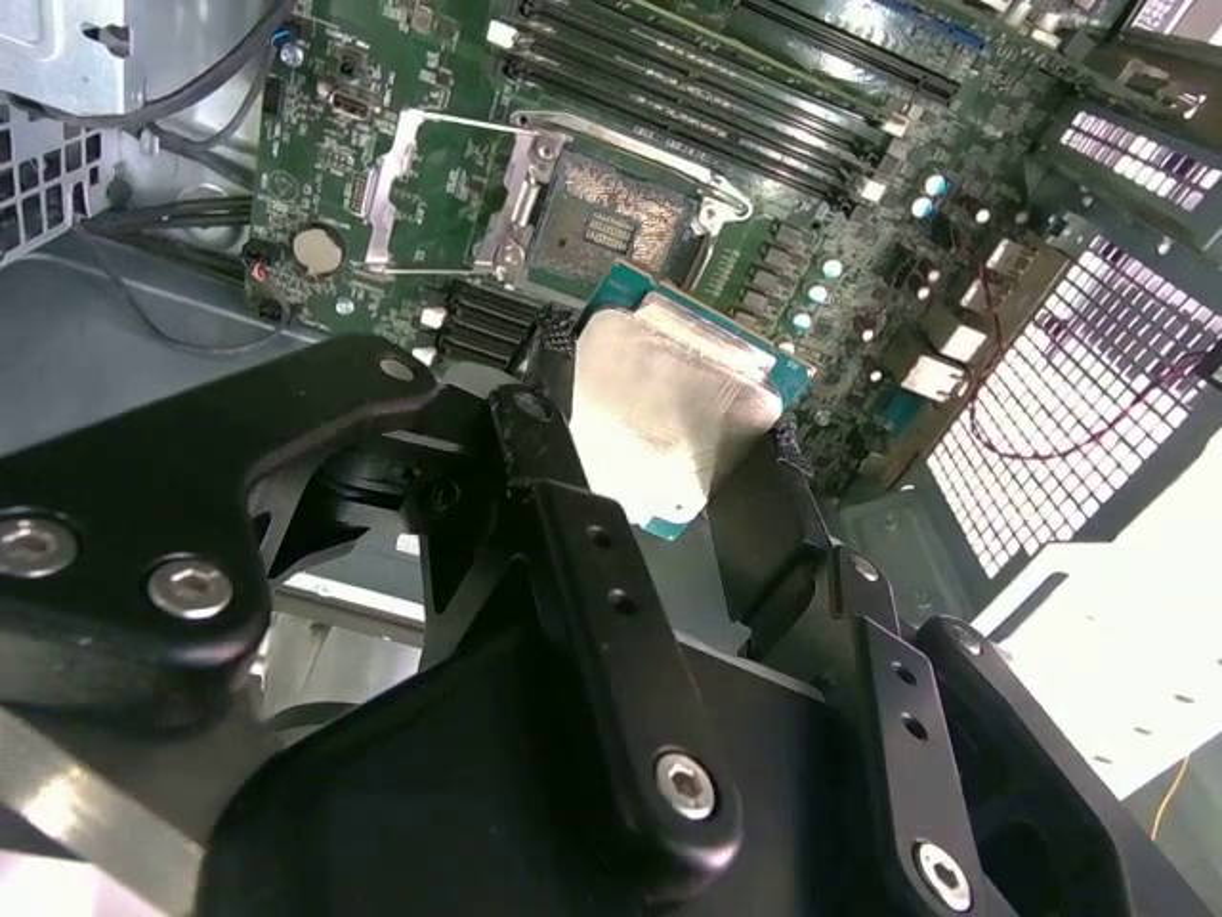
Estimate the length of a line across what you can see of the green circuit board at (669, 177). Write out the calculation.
Physical size: about 27.8 cm
Endpoints: (304, 60), (973, 275)
Size in the image = sqrt((973 - 304)^2 + (275 - 60)^2) = 703 px
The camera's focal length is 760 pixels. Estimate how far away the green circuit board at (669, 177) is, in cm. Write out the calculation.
Distance from the camera = focal length * physical size / size in the image = 760 * 27.8 / 703 = 30.1 cm
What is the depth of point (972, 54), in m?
0.273
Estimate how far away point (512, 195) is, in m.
0.300
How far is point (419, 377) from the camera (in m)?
0.105
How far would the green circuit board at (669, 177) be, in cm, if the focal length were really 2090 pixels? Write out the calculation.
Distance from the camera = focal length * physical size / size in the image = 2090 * 27.8 / 703 = 82.6 cm
